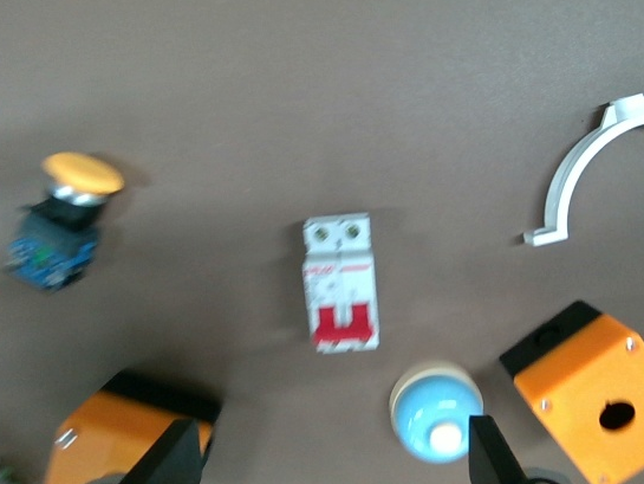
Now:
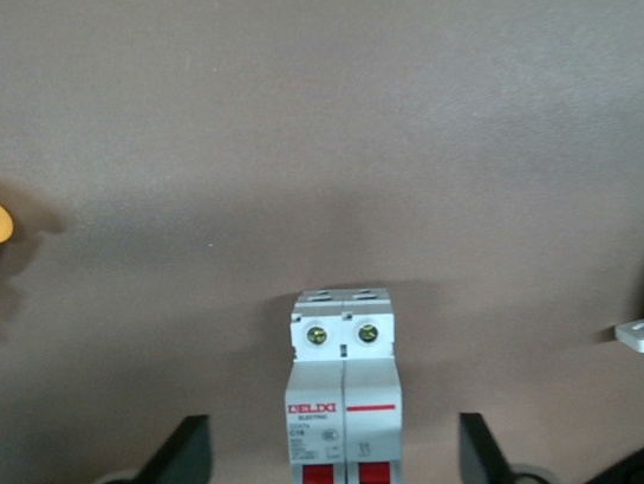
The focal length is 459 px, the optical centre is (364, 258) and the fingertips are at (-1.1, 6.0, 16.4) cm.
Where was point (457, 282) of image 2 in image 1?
[413, 208]
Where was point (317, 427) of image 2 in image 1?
[324, 281]
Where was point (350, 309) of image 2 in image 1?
[342, 218]
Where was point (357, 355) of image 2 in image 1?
[347, 245]
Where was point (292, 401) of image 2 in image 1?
[308, 267]
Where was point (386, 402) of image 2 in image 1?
[365, 263]
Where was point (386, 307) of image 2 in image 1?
[366, 216]
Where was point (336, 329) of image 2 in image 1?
[334, 229]
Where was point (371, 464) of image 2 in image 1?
[358, 307]
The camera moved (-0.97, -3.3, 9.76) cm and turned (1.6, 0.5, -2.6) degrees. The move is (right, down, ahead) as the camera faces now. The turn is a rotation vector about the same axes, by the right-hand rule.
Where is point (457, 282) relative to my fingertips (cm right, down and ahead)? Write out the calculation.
Match in image 1: (413, 208)
Lens distortion: small
Corrected for the turn = (413, 208) rotated by (-1.6, -0.5, 2.6) degrees = (411, 223)
Parallax in y = 223 - 282 = -59 px
Pixels from centre = 223 - 258 = -35 px
Depth = (focal length * move down - pixels from centre * move ahead) / parallax = (459 * (-3.3) - (-35) * 9.76) / (-59) = (-1514.7 - (-341.6)) / (-59) = -1173.1 / (-59) = 19.9 cm
Right of the camera = (x - centre x) * depth / focal length = (457 - 364) * 19.9 / 459 = 4.0 cm
Down from the camera = (y - centre y) * depth / focal length = (282 - 258) * 19.9 / 459 = 1.0 cm
Offset = (right, down, depth) - fingertips = (4.0, 1.0, 19.9) - (-1.1, 6.0, 16.4) = (5.1, -5.0, 3.5) cm
Between the fingers? no
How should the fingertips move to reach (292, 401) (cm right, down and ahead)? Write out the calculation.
Match in image 1: (308, 267)
Lens distortion: small
Corrected for the turn = (308, 267) rotated by (-1.6, -0.5, 2.6) degrees = (303, 277)
Parallax in y = 277 - 401 = -124 px
Pixels from centre = 277 - 258 = 19 px
Depth = (focal length * move down - pixels from centre * move ahead) / parallax = (459 * (-3.3) - 19 * 9.76) / (-124) = (-1514.7 - 185.44) / (-124) = -1700.14 / (-124) = 13.7 cm
Right of the camera = (x - centre x) * depth / focal length = (292 - 364) * 13.7 / 459 = -2.1 cm
Down from the camera = (y - centre y) * depth / focal length = (401 - 258) * 13.7 / 459 = 4.3 cm
Offset = (right, down, depth) - fingertips = (-2.1, 4.3, 13.7) - (-1.1, 6.0, 16.4) = (-1.0, -1.7, -2.7) cm
Between the fingers? no
